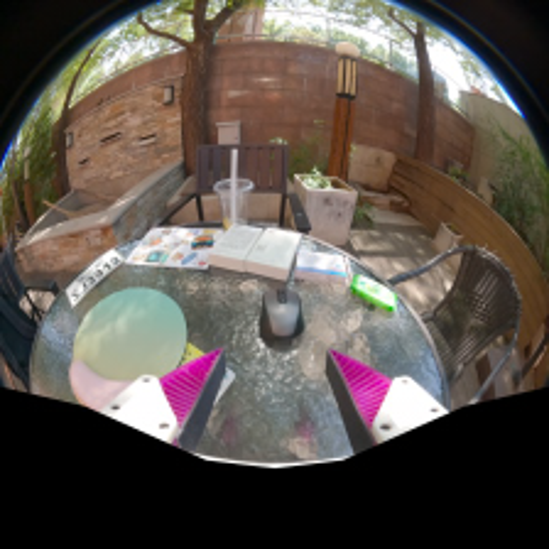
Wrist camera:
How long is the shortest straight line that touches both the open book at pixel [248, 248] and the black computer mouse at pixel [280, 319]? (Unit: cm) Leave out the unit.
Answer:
4.7
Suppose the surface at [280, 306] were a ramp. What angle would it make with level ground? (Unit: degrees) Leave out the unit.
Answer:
5
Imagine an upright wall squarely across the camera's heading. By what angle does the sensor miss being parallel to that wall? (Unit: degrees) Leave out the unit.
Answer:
42
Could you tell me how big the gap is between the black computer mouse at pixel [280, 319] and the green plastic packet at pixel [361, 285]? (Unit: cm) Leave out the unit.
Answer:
10.7
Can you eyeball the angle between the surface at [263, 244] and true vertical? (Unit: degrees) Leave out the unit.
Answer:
90
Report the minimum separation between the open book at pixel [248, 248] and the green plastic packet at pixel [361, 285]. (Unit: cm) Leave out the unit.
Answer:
10.4
